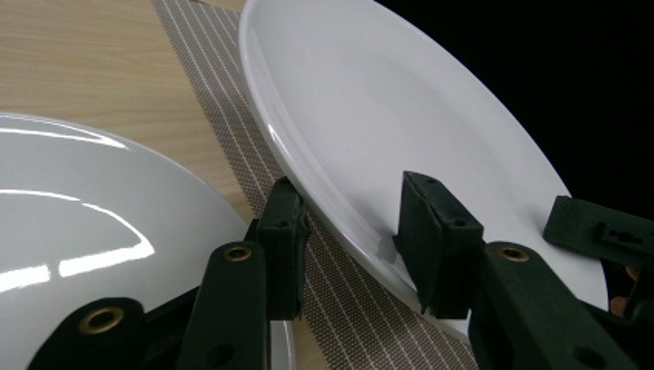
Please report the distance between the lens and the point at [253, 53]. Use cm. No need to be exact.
11 centimeters

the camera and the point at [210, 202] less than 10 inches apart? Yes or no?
Yes

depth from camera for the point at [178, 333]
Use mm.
64 millimeters

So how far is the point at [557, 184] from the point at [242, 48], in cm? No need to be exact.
20 centimeters

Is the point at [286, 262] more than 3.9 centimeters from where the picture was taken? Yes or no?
Yes

